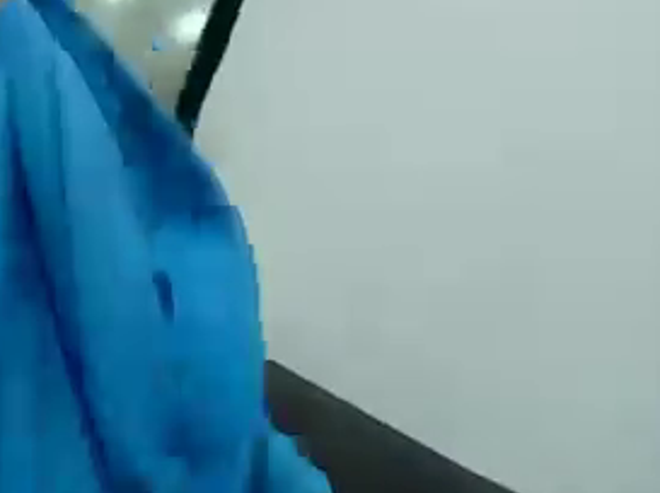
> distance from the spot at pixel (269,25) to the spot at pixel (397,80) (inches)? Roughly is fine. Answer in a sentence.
The 3D distance between the spot at pixel (269,25) and the spot at pixel (397,80) comes to 16 in.
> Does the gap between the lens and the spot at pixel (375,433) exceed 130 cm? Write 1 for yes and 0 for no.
0
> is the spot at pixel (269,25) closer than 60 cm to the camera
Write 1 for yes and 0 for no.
0
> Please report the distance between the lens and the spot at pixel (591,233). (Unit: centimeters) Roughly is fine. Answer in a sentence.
The spot at pixel (591,233) has a depth from the camera of 57 cm.
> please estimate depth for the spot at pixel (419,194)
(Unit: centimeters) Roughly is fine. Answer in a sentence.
The distance from the camera to the spot at pixel (419,194) is 74 cm.
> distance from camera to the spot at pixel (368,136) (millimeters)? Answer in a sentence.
The spot at pixel (368,136) lies at roughly 822 mm from the camera.
